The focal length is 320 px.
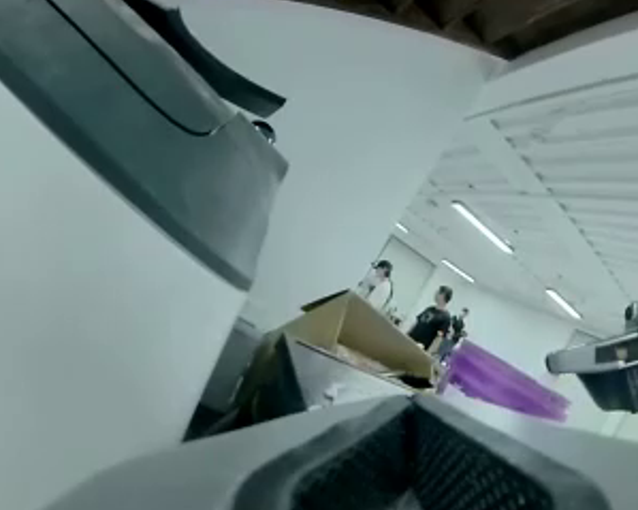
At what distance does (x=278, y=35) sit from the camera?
3.976 feet

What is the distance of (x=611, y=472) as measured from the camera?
4.5cm

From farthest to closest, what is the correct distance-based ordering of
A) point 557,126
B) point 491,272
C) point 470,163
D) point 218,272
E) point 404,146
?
point 491,272
point 470,163
point 557,126
point 404,146
point 218,272

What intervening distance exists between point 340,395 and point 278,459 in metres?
0.390

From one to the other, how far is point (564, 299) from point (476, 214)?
2335 mm

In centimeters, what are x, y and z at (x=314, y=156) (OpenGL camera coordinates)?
(-2.8, 42.3, -137.5)

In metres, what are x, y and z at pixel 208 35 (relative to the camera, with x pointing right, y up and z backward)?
(-0.485, 0.858, -1.153)

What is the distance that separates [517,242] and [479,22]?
3.365 m

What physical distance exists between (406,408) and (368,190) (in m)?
1.440

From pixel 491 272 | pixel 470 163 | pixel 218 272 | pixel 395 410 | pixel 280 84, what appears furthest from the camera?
pixel 491 272

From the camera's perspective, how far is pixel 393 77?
1.369 m

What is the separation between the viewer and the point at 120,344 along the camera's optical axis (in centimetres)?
16.7

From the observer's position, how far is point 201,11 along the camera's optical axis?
1.121 m

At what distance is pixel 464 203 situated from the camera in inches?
145.86

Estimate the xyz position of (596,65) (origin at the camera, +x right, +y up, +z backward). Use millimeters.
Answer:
(1191, 872, -947)

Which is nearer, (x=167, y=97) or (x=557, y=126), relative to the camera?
(x=167, y=97)

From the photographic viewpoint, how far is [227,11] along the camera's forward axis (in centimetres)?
114.1

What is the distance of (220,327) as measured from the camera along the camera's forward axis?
0.752 ft

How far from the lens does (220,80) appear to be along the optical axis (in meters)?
0.317

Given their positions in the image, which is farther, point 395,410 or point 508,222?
point 508,222

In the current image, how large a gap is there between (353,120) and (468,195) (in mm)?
2752

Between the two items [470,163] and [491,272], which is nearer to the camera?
[470,163]

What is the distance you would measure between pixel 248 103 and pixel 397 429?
363 mm
